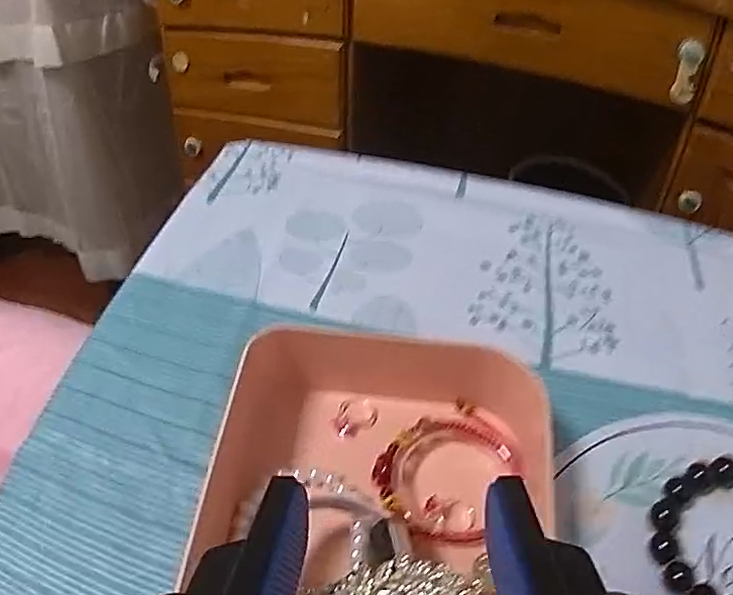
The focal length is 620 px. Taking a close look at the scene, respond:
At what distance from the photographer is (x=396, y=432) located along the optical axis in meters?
0.288

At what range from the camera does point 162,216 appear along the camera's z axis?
1.240 meters

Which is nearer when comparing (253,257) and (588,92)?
(253,257)

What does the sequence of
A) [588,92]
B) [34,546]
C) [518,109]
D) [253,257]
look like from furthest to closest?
[518,109] > [588,92] > [253,257] > [34,546]

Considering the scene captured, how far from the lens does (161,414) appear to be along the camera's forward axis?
0.964ft

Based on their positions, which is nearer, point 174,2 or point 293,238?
point 293,238

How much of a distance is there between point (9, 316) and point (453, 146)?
798 mm

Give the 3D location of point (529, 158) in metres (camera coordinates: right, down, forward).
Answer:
(0.275, -0.239, 1.016)

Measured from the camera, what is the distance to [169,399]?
301 millimetres

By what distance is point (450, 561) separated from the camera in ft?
0.792

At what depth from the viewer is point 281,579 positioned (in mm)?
95

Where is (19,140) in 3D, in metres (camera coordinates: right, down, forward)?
(-0.691, -0.316, 1.071)

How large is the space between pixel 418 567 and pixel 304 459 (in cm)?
8.6

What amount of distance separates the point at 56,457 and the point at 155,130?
3.297ft

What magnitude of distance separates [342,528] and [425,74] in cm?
81.6

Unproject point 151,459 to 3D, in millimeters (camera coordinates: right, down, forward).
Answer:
(-103, 76, 277)

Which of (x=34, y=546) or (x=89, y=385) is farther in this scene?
(x=89, y=385)

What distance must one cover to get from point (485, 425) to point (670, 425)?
101 mm

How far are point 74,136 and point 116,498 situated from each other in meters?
0.927

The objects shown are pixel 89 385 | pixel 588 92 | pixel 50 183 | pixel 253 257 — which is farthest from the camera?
pixel 50 183

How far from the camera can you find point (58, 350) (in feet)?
1.589

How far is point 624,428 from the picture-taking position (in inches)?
11.35

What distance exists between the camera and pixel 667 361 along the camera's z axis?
12.54 inches
